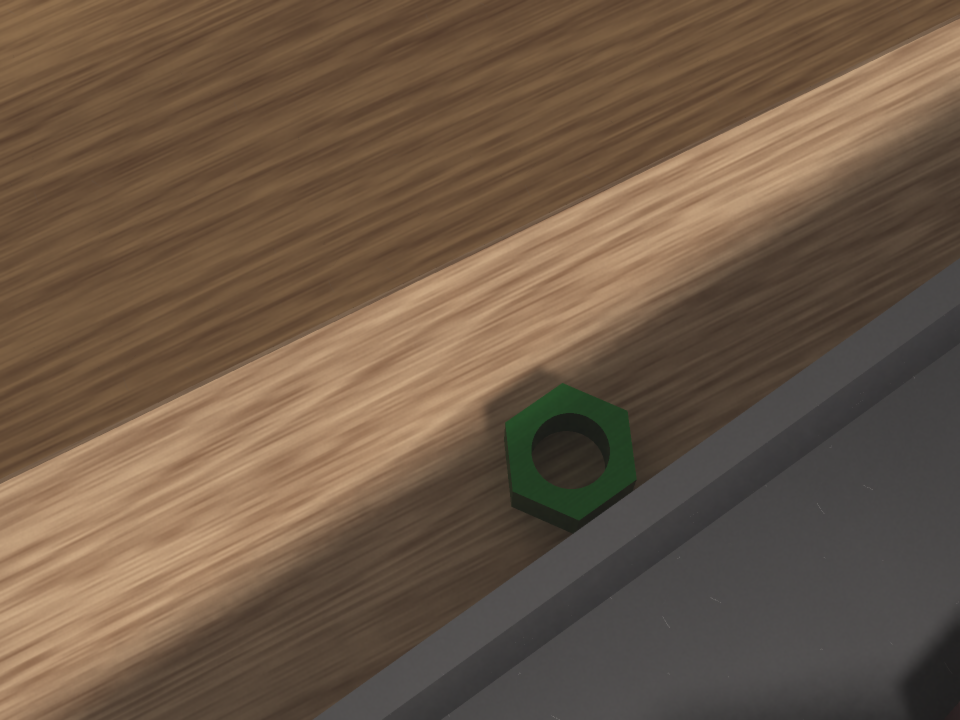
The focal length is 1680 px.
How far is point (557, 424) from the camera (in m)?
0.446
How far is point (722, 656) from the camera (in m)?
0.432
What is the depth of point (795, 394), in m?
0.379
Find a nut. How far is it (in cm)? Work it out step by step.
Position in the image: (581, 420)
Opposite edges: (507, 465), (632, 451)
Apparent size = √((632 − 507)² + (465 − 451)²) = 126 px
Actual size ≈ 3.2 cm
Depth = focal length × actual size ÷ apparent size = 1680 × 3.2 ÷ 126 = 42.7 cm
